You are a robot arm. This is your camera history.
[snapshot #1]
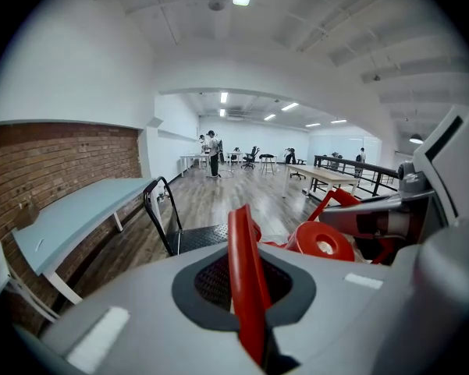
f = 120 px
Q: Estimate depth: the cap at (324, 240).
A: About 10 centimetres
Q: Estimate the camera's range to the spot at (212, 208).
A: About 201 centimetres
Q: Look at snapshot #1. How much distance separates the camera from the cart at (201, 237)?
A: About 113 centimetres
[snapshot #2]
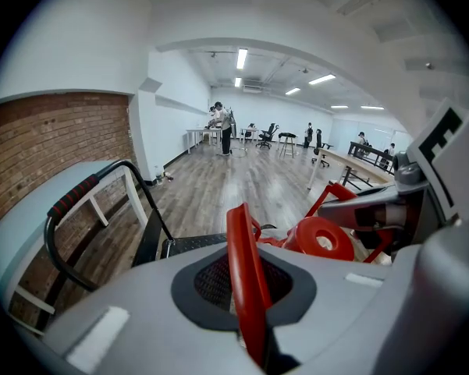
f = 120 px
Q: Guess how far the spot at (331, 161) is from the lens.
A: About 417 centimetres
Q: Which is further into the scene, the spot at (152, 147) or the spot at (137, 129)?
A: The spot at (152, 147)
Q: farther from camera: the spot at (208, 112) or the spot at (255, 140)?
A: The spot at (255, 140)
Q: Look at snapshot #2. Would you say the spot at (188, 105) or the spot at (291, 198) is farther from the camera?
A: The spot at (188, 105)
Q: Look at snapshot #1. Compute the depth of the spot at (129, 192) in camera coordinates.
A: About 72 centimetres
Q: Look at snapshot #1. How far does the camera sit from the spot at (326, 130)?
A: About 521 centimetres
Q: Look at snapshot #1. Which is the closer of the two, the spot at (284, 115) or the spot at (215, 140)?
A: The spot at (215, 140)
